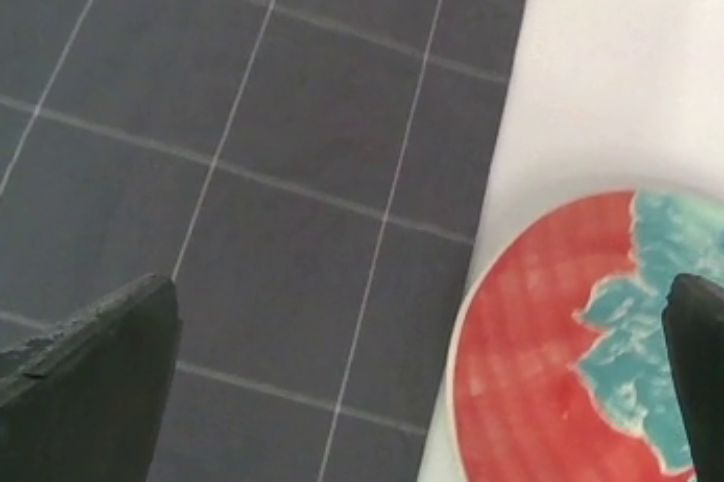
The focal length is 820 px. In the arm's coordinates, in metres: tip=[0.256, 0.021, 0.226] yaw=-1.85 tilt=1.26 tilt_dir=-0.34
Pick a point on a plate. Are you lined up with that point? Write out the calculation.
Plate: pixel (560, 384)
Going straight down, the gripper lands at: (326, 412)
Error right in the image ≈ 0.106 m
Error up in the image ≈ 0.014 m
Image right, in the arm's axes = (cos(yaw), sin(yaw)) = (cos(-1.85), sin(-1.85)) = (-0.276, -0.961)
Image up, in the arm's axes = (-sin(yaw), cos(yaw)) = (0.961, -0.276)
Move = error right × image right + error up × image up = 0.106 × (-0.276, -0.961) + 0.014 × (0.961, -0.276) = (-0.016, -0.106) m
Goal = tip + move = (0.256, 0.021) + (-0.016, -0.106) = (0.240, -0.085) m
Length of the move = √((-0.016)² + (-0.106)²) = 0.107 m
Lined up (within 0.02 m)? 0.107 ≥ 0.02, so no
